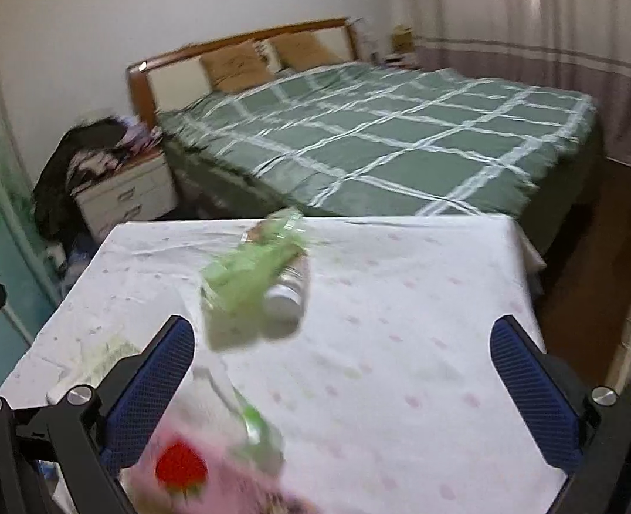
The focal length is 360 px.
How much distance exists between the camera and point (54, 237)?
167.9 centimetres

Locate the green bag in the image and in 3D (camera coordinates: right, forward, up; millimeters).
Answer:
(250, 281), at (-69, 381, -26)

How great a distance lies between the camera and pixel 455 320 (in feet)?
1.11

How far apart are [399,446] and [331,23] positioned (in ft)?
10.22

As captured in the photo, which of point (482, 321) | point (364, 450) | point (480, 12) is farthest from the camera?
point (480, 12)

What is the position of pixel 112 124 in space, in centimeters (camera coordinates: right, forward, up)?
(-119.3, 174.6, 72.3)

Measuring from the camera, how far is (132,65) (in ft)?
6.15

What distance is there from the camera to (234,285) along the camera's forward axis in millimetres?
392

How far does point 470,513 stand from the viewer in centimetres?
19.2

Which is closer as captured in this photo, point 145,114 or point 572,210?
point 572,210

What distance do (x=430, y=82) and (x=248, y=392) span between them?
6.756 feet

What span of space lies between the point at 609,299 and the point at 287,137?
156.3cm

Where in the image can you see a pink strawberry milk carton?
(226, 499)

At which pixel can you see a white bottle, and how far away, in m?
(288, 294), 0.365 m

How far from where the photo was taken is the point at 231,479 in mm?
182

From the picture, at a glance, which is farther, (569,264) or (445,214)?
(569,264)

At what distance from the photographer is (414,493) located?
0.710 feet

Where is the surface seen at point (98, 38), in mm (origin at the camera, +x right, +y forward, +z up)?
(-1409, 1657, 1312)

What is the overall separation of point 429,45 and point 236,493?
3484mm

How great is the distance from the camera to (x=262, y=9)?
222.2 cm

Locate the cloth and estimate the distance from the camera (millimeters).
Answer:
(403, 305), 371 millimeters
